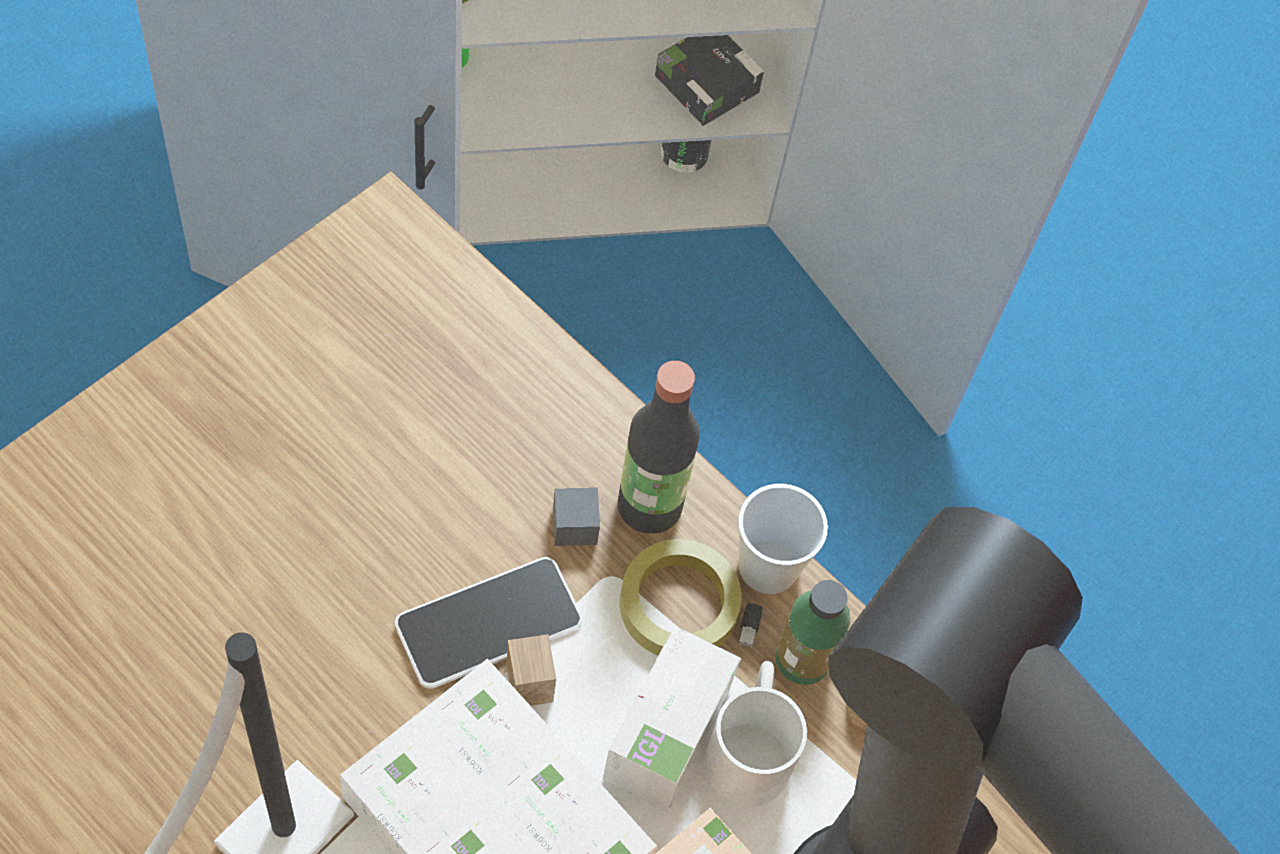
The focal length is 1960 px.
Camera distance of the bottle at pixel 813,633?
Approximately 1.6 m.
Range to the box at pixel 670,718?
Approximately 1.6 m.
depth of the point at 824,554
Approximately 2.6 m.
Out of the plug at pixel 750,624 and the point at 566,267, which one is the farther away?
The point at 566,267.
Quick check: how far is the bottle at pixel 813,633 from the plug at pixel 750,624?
Approximately 0.1 m.
